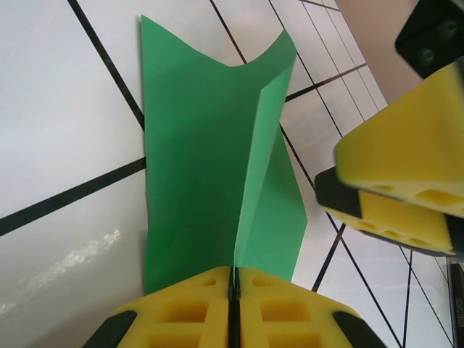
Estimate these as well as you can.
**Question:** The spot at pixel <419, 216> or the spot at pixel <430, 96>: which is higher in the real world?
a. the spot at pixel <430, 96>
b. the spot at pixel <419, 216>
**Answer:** a. the spot at pixel <430, 96>

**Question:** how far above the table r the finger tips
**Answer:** 18 mm

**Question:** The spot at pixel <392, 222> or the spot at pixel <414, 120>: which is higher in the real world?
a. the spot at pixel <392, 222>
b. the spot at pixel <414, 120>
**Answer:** b. the spot at pixel <414, 120>

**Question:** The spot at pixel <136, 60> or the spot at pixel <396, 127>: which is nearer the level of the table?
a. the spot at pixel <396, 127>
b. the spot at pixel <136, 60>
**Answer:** b. the spot at pixel <136, 60>

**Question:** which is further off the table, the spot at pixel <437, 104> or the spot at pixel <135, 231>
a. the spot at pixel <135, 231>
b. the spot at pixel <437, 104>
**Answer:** b. the spot at pixel <437, 104>

